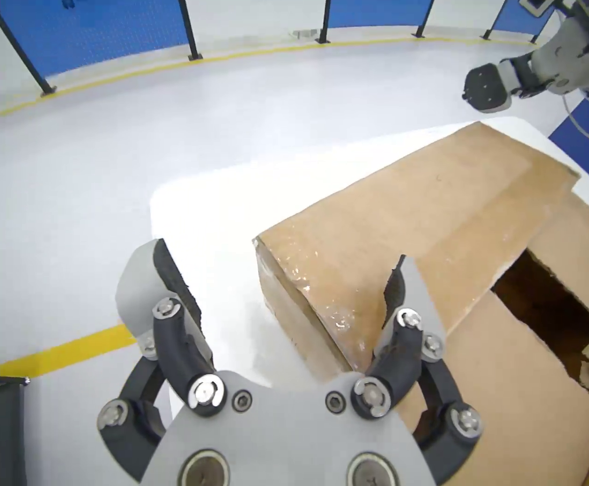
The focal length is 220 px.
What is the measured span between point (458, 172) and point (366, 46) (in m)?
3.391

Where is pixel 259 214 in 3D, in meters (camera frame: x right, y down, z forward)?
(-0.058, -0.047, 0.364)

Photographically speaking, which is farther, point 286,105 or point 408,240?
point 286,105

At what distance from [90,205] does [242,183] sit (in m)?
1.338

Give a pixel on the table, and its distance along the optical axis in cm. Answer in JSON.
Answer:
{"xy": [207, 215], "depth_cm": 35.8}

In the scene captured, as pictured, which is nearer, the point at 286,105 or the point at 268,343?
the point at 268,343

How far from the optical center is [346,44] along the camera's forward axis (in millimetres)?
2585

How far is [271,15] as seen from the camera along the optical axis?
86.08 inches

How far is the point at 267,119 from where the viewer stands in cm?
170.1

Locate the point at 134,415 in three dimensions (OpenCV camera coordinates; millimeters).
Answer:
(-49, 53, 61)

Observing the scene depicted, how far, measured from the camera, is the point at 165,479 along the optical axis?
43 millimetres

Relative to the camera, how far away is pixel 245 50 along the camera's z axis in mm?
2337

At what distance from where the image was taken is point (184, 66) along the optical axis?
208.6cm

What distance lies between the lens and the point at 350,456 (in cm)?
4.7

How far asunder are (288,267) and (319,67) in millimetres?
2744

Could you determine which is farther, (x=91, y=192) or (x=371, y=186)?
(x=91, y=192)

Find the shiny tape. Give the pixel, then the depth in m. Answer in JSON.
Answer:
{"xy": [322, 304], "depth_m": 0.125}

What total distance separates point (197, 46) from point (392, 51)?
221.2 centimetres

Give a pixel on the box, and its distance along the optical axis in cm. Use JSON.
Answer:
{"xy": [416, 206], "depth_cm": 17.4}

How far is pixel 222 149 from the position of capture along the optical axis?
4.889 feet
